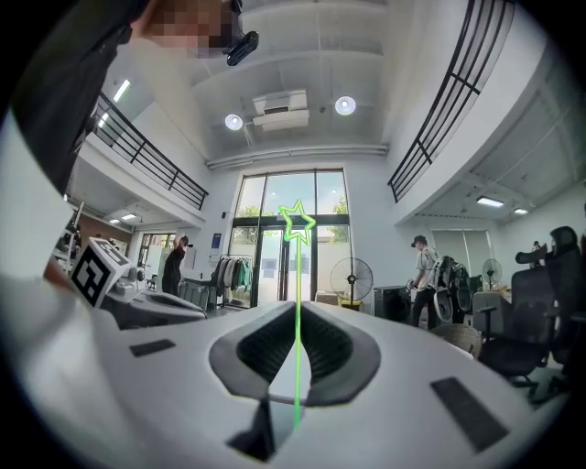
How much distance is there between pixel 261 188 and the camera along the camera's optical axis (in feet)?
15.029

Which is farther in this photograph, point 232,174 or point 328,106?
point 232,174

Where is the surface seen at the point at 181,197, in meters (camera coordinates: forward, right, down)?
(3.577, -3.674, -1.109)

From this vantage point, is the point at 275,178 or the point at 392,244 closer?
the point at 392,244

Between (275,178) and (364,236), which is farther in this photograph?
(275,178)

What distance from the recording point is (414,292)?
2.081 m

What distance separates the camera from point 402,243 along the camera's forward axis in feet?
10.083

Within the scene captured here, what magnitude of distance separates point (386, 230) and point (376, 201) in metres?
0.884

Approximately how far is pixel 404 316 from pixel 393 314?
260mm

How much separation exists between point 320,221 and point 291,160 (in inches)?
91.91

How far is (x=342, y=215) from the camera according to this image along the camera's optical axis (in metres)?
3.818

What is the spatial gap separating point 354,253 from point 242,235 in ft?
10.771

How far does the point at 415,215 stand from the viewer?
125.06 inches

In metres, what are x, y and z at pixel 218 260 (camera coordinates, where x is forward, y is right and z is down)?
(3.651, -2.288, 0.826)

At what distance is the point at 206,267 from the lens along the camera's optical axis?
3636 millimetres

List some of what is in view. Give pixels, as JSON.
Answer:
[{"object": "green star stick", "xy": [297, 275]}]

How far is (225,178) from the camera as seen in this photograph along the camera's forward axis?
462.8 cm

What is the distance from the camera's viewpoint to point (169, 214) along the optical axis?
3.137 metres
